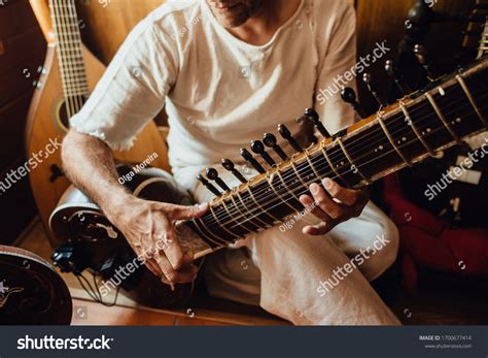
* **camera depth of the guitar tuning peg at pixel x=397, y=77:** 128.8 cm
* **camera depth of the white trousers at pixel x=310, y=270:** 163.1 cm
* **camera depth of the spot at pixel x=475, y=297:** 210.2 cm
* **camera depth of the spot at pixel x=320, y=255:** 165.1 cm
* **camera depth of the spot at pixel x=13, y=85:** 222.4 cm
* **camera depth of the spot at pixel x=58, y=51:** 209.1 cm
